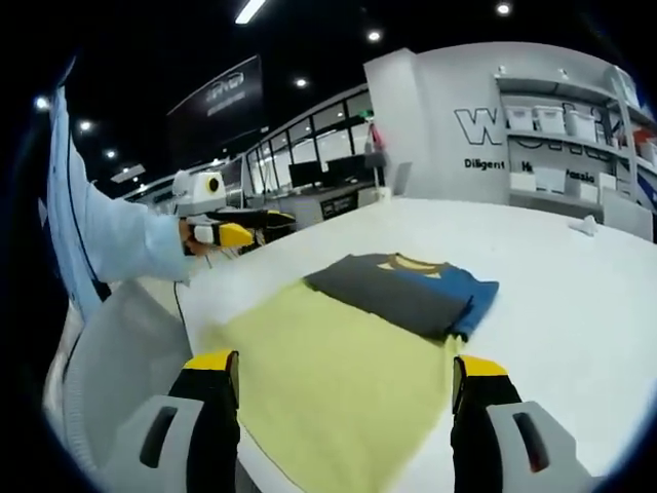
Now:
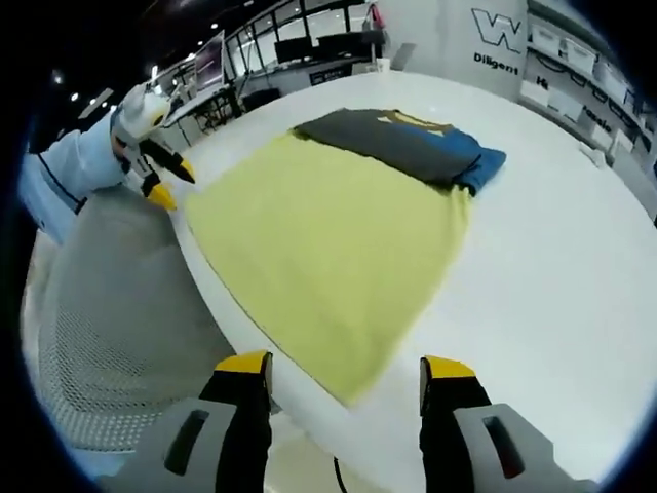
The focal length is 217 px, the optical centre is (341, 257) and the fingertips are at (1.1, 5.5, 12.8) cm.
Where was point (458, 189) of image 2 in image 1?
[451, 338]
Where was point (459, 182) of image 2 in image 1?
[452, 332]
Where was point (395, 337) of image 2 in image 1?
[388, 475]
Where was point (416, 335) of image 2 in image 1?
[406, 473]
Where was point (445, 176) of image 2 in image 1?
[439, 328]
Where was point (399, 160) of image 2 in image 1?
[398, 315]
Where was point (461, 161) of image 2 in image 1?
[454, 308]
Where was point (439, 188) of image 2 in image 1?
[434, 340]
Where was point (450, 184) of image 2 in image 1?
[443, 335]
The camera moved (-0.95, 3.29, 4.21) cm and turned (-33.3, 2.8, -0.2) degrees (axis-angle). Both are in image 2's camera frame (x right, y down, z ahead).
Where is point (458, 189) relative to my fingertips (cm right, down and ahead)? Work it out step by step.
In image 1: (451, 338)
Lens distortion: too large to triangulate
Estimated depth ≈ 21.4 cm
Right of the camera ≈ 13.3 cm
Down from the camera ≈ -7.8 cm
Offset = (right, down, depth) - fingertips = (13.3, -7.8, 21.4) - (1.1, 5.5, 12.8) = (12.2, -13.3, 8.6) cm
Between the fingers? no
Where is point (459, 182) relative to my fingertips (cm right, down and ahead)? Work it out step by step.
In image 1: (452, 332)
Lens distortion: too large to triangulate
Estimated depth ≈ 21.4 cm
Right of the camera ≈ 13.6 cm
Down from the camera ≈ -8.7 cm
Offset = (right, down, depth) - fingertips = (13.6, -8.7, 21.4) - (1.1, 5.5, 12.8) = (12.5, -14.2, 8.6) cm
Between the fingers? no
